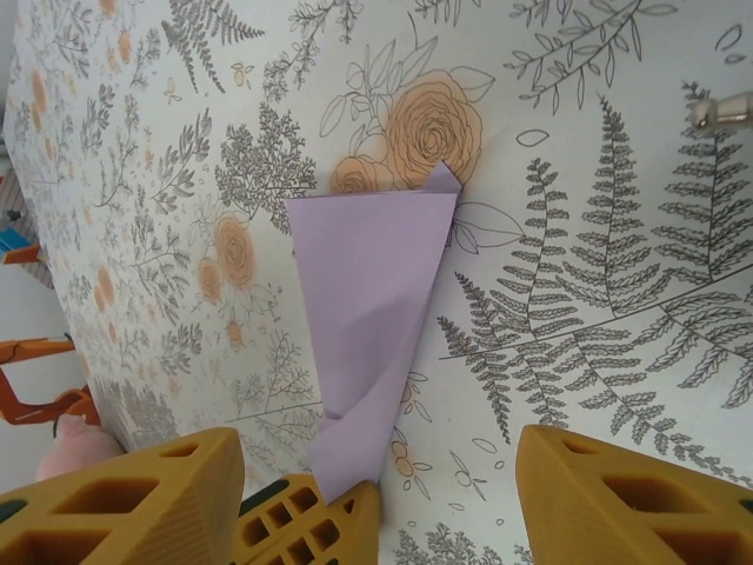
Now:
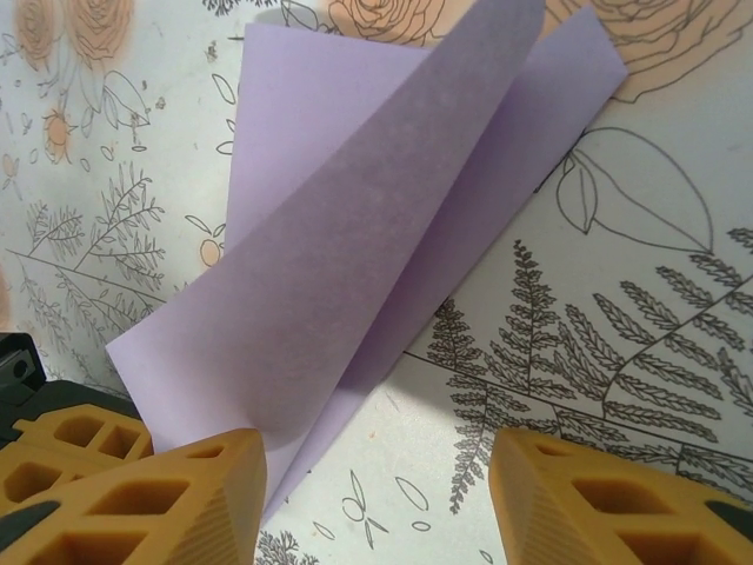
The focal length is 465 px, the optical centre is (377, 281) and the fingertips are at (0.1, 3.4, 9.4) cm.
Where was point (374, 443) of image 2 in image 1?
[452, 424]
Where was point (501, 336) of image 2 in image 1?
[474, 323]
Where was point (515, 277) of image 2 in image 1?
[463, 290]
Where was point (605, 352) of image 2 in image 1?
[517, 305]
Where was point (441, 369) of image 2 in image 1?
[459, 357]
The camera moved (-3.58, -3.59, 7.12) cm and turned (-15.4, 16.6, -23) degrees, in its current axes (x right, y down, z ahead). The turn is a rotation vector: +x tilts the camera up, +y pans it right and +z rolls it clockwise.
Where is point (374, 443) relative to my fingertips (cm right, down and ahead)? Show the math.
In image 1: (452, 424)
Lens distortion: small
With the camera's turn undone = (452, 424) rotated by (15.4, -16.6, 23) degrees = (283, 288)
Shift in y = 288 − 443 = -155 px
Pixels from centre = 288 − 281 = 7 px
Depth = (focal length × move down − pixels from centre × move ahead) ÷ shift = (465 × (-3.59) − 7 × 7.12) ÷ (-155) = (-1669.35 − 49.84) ÷ (-155) = -1719.19 ÷ (-155) = 11.1 cm
Right of the camera = (x − centre x) × depth ÷ focal length = (374 − 377) × 11.1 ÷ 465 = -0.1 cm
Down from the camera = (y − centre y) × depth ÷ focal length = (443 − 281) × 11.1 ÷ 465 = 3.9 cm
From the fingertips = (right, down, depth) − fingertips = (-0.1, 3.9, 11.1) − (0.1, 3.4, 9.4) = (-0.2, 0.5, 1.7) cm
Would closing now pinch that exact spot? maybe
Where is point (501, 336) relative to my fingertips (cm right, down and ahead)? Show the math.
In image 1: (474, 323)
Lens distortion: small
With the camera's turn undone = (474, 323) rotated by (15.4, -16.6, 23) degrees = (342, 207)
Shift in x = 342 − 501 = -159 px
Pixels from centre = 342 − 377 = -35 px
Depth = (focal length × move right − pixels from centre × move ahead) ÷ shift = (465 × (-3.58) − (-35) × 7.12) ÷ (-159) = (-1664.7 − (-249.2)) ÷ (-159) = -1415.5 ÷ (-159) = 8.9 cm
Right of the camera = (x − centre x) × depth ÷ focal length = (501 − 377) × 8.9 ÷ 465 = 2.4 cm
Down from the camera = (y − centre y) × depth ÷ focal length = (336 − 281) × 8.9 ÷ 465 = 1.1 cm
From the fingertips = (right, down, depth) − fingertips = (2.4, 1.1, 8.9) − (0.1, 3.4, 9.4) = (2.3, -2.3, -0.5) cm
Would closing now pinch that exact spot? no
